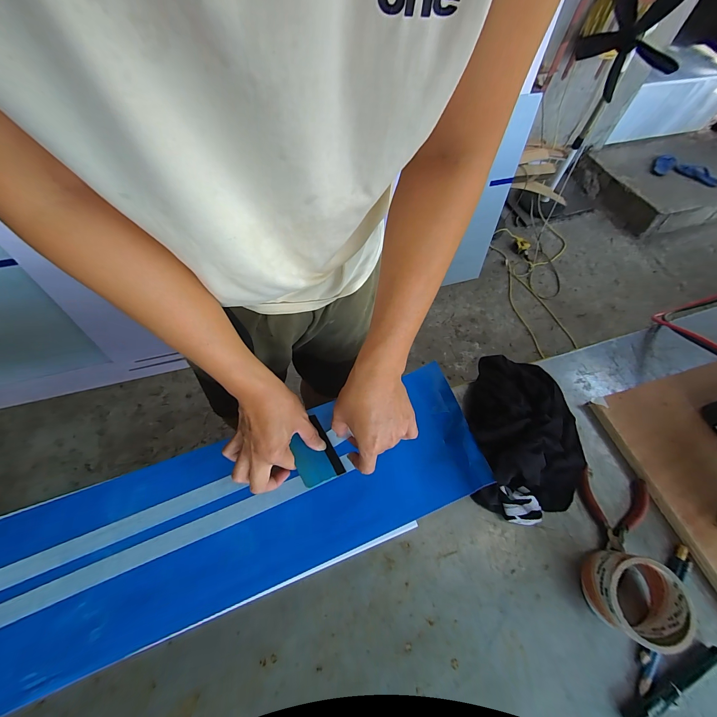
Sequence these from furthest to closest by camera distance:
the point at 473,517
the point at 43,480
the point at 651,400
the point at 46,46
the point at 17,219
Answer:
the point at 43,480 > the point at 651,400 > the point at 473,517 > the point at 17,219 > the point at 46,46

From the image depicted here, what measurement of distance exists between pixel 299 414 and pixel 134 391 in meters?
1.219

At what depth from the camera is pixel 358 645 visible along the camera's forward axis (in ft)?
1.159

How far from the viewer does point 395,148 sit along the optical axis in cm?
22.9

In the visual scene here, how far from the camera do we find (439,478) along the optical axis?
0.434 m

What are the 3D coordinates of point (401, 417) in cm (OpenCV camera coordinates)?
(5.1, 7.1, 37.1)

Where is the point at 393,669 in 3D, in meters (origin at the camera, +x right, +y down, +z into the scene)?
(0.039, 0.346, 0.344)

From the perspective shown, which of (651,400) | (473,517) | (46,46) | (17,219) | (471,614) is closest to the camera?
(46,46)

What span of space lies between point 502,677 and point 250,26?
0.584 meters

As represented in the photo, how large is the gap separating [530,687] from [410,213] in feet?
1.719

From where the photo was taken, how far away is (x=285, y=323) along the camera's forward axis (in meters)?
0.474

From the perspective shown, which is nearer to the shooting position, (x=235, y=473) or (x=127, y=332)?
(x=235, y=473)

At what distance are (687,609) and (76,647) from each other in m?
0.668

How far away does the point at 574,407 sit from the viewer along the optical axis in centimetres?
51.1

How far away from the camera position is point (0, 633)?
1.119ft

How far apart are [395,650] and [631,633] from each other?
25.0 cm

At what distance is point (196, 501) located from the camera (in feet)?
1.357

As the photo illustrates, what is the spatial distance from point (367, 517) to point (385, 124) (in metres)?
0.430

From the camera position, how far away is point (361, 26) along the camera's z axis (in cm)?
16.6

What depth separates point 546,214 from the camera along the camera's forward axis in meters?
1.762

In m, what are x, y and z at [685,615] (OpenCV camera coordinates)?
(0.354, 0.279, 0.335)

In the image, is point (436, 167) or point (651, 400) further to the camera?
point (651, 400)
